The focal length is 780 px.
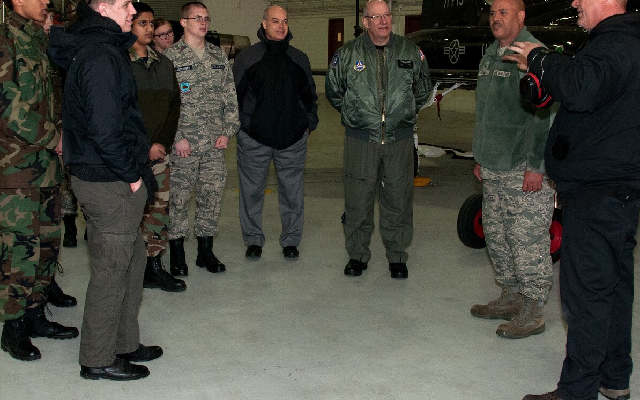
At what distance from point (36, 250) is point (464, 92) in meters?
15.5

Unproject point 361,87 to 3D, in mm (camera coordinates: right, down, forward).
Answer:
(259, -710, 4938)

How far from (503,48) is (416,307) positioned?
1518 mm

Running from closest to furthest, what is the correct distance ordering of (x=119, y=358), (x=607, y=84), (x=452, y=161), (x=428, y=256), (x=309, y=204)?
(x=607, y=84) → (x=119, y=358) → (x=428, y=256) → (x=309, y=204) → (x=452, y=161)

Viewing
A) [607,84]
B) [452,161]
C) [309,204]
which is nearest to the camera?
[607,84]

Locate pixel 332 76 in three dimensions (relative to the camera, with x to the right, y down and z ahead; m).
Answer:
(0.08, -0.81, 5.11)

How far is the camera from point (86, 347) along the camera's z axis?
331 cm

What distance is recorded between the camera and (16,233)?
11.6 ft

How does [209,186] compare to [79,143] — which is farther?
[209,186]

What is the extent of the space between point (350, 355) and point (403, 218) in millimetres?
1534

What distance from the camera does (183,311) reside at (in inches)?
170

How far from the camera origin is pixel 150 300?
4521 millimetres

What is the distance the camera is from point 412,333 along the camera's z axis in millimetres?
4098

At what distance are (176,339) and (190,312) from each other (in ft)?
1.43

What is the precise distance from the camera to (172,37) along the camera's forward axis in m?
5.00

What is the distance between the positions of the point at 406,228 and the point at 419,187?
364cm

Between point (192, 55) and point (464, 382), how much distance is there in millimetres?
2640

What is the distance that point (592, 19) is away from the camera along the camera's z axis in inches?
121

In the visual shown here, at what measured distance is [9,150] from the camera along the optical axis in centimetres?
349

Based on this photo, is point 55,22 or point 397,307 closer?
point 397,307

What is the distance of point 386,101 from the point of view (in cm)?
492

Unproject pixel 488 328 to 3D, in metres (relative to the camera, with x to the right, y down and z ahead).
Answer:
(0.89, 0.69, 4.21)

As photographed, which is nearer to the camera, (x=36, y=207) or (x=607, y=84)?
(x=607, y=84)
